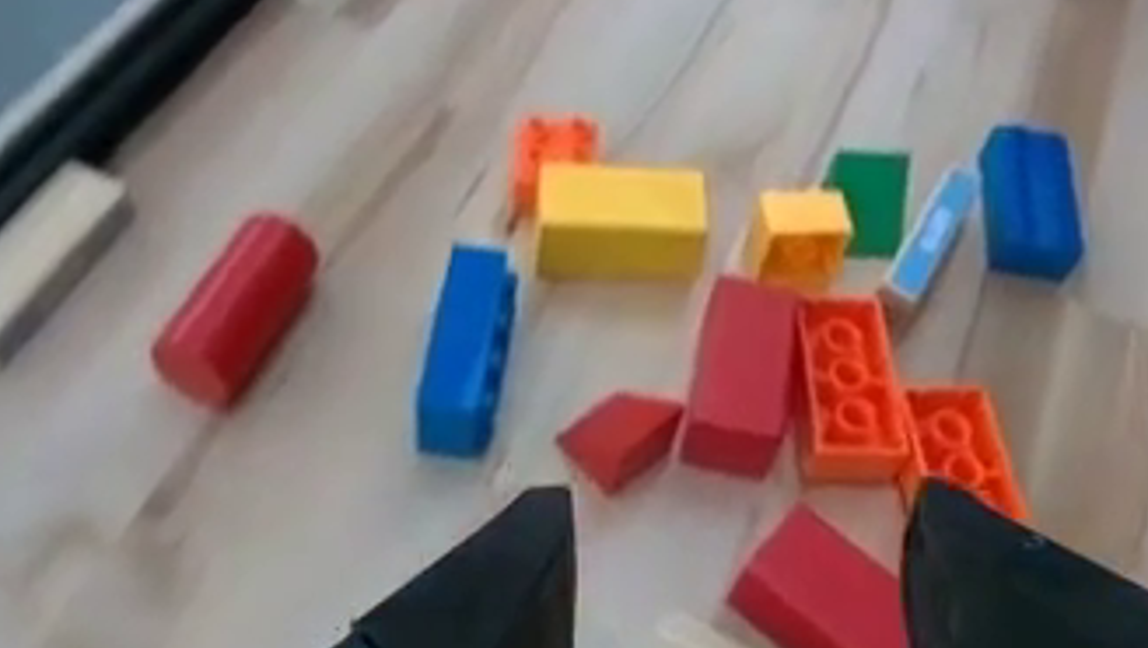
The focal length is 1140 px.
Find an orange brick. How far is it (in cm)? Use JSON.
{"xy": [855, 411], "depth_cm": 38.7}
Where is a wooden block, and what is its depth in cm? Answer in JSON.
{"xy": [1, 295], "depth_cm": 37.0}
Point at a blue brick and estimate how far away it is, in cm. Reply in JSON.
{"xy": [467, 348], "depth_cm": 36.4}
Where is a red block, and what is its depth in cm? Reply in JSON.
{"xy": [817, 593], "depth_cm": 33.6}
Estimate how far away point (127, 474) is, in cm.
35.8
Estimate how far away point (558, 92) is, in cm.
48.1
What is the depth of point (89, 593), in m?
0.336
